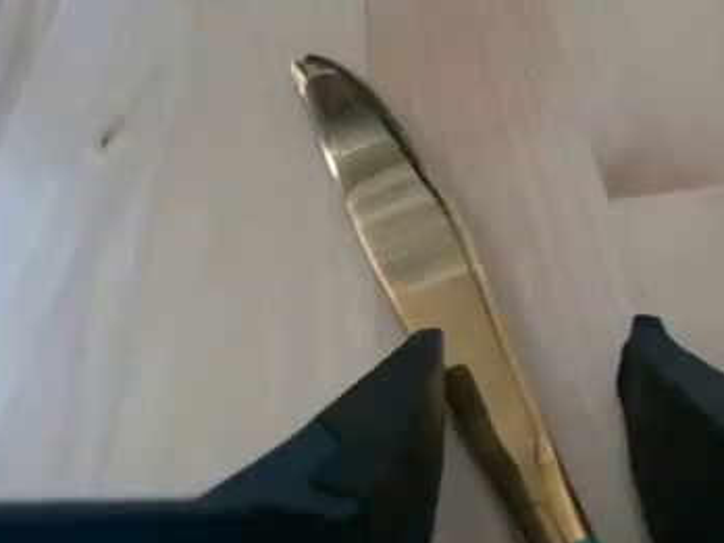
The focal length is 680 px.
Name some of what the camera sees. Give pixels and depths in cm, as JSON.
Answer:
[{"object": "knife", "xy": [415, 277], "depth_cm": 11.2}, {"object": "table", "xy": [123, 256], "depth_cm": 13.6}]

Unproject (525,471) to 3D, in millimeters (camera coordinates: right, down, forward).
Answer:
(22, 27, 90)

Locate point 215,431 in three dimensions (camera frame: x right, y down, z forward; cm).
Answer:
(-2.2, 2.5, 11.2)

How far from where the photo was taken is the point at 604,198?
0.125 m

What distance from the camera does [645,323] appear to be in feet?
0.335

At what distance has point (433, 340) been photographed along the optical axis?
101mm

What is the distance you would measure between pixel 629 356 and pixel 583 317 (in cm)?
1.7

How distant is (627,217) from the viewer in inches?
4.79

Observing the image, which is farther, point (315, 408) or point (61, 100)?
point (61, 100)

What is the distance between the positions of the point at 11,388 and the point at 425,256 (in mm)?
73

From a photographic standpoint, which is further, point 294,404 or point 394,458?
point 294,404

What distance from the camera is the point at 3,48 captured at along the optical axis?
18.9 cm

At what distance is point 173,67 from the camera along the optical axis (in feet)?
0.561

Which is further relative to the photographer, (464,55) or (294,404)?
(464,55)

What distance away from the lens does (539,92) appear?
0.145 m

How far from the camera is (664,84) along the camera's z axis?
0.458 feet

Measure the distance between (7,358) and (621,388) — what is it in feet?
0.343

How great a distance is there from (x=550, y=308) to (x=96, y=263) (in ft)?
0.280
